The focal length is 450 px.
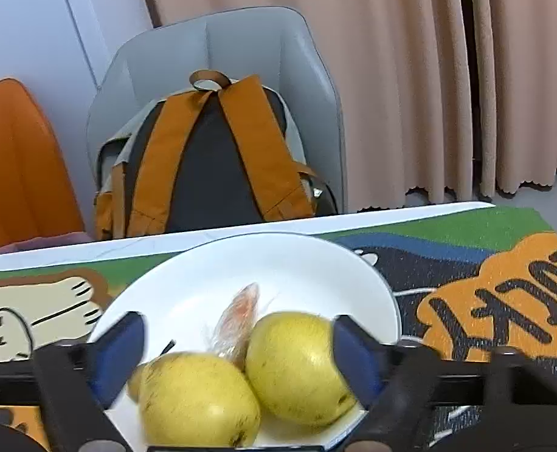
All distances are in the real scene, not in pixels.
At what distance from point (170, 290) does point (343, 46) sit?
1.195 m

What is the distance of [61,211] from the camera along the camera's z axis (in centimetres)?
96.2

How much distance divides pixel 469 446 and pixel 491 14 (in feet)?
4.979

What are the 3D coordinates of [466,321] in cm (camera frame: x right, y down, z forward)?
(13.2, 6.6, 29.3)

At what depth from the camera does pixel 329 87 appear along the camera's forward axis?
66.6 cm

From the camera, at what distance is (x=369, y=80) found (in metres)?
1.381

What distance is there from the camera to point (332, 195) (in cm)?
68.0

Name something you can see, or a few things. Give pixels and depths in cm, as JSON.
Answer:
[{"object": "orange-and-black backpack", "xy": [204, 158], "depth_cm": 66.2}, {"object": "white plate", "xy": [284, 261], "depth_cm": 34.0}]

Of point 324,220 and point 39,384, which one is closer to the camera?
point 39,384

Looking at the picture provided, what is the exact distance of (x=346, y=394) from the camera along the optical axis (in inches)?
8.77

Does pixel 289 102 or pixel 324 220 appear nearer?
pixel 324 220

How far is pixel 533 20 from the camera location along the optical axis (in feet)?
3.943

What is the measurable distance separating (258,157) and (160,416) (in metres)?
0.474

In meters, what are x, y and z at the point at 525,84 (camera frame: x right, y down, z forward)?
(0.849, -0.468, 1.328)

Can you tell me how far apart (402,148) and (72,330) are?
134.9 centimetres

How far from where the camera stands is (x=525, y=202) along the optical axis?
1.540 m

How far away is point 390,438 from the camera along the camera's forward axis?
0.063 meters
